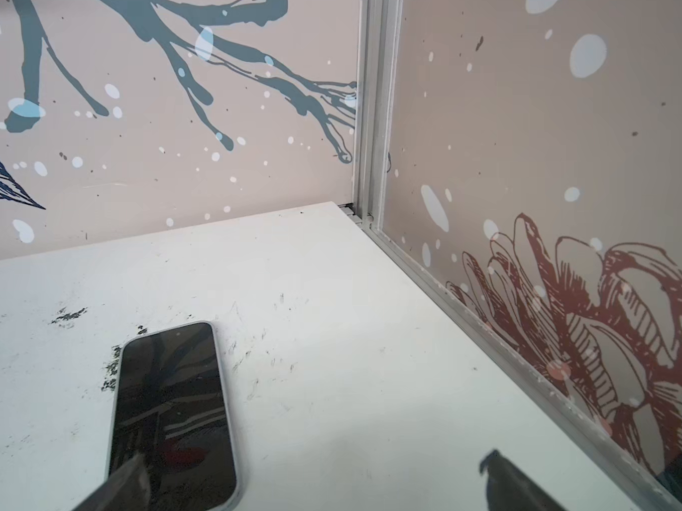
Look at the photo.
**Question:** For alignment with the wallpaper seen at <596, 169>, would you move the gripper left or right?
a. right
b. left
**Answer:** a

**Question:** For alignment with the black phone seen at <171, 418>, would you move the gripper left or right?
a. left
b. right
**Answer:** a

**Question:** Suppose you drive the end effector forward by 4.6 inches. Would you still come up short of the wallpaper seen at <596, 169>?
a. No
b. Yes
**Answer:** b

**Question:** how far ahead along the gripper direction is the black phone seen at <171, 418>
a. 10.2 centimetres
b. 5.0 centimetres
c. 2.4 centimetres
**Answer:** a

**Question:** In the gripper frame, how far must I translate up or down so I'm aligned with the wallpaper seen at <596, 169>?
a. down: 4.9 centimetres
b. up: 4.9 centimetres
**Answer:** b

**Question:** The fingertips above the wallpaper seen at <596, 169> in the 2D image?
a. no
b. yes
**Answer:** a

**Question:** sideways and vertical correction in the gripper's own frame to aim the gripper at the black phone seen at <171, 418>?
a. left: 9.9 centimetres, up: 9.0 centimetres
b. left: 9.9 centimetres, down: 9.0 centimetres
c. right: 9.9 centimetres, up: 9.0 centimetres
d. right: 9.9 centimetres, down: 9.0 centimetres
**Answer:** b

